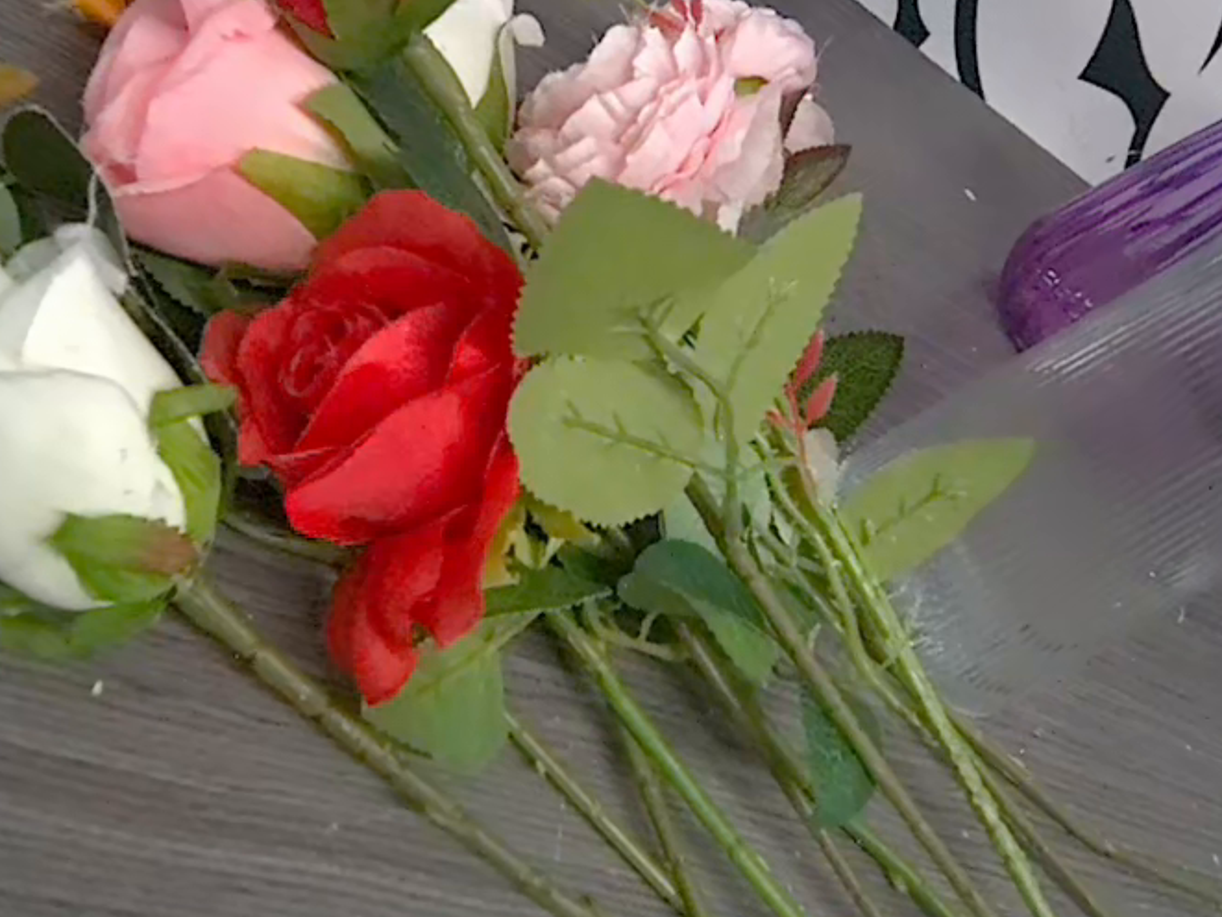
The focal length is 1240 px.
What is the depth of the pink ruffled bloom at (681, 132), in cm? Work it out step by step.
Physical size ~ 5.2 cm
Endpoints: (608, 33), (743, 214)
Size in the image = sqrt((743 - 608)**2 + (214 - 33)**2) = 226 px
Distance from the camera = focal length * physical size / size in the image = 1240 * 5.2 / 226 = 28.5 cm
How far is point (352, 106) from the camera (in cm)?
24.0
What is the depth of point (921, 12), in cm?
72.2
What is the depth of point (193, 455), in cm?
21.3
